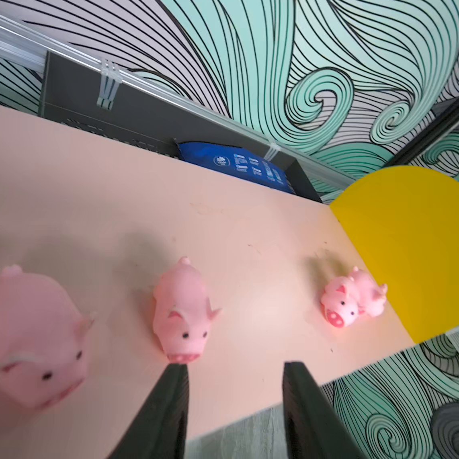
1. Poking the pink pig at (32, 325) so it drifts toward the small pig at (185, 315): right or left side, as the camera sees it?
left
2. Is pulling the small pig at (185, 315) to the left in the photo a way to move it away from the pink pig at (32, 325)?
no
